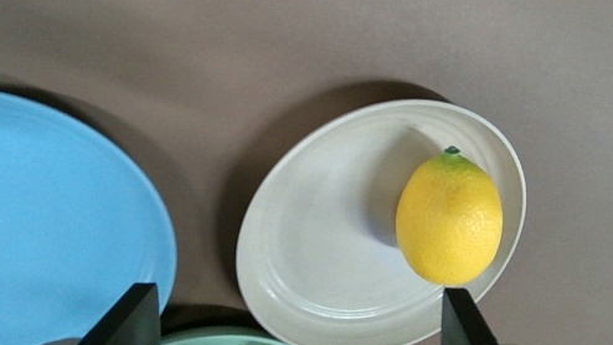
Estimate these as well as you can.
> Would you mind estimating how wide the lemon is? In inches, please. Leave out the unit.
2.8
